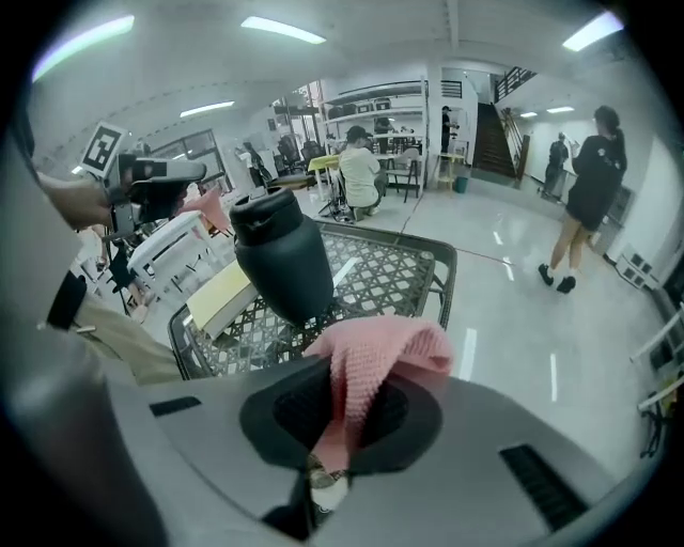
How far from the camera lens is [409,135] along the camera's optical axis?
81.61 inches

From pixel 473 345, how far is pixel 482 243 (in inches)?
47.00

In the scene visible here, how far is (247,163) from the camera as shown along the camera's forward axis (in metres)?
3.814

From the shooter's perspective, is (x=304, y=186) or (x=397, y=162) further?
(x=304, y=186)

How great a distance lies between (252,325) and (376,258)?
1.132 ft

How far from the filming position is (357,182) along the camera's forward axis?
160.8 cm

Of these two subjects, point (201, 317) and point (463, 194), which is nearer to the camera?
point (201, 317)

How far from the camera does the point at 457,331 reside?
847 millimetres

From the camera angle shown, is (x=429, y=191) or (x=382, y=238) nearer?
(x=382, y=238)

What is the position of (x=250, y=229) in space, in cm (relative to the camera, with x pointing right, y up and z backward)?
(-11.1, 5.4, -17.0)

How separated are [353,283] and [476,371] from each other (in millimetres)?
909

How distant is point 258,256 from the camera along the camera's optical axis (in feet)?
0.613

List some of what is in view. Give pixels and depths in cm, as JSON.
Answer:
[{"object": "kettle", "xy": [283, 258], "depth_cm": 19.8}]

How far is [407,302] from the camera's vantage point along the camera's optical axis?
0.310 m

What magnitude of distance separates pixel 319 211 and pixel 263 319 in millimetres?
2486

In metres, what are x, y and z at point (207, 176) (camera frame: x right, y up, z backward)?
(-4.158, 2.976, -3.538)

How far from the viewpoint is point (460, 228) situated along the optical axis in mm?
1629

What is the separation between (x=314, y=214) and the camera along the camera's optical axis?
8.052ft
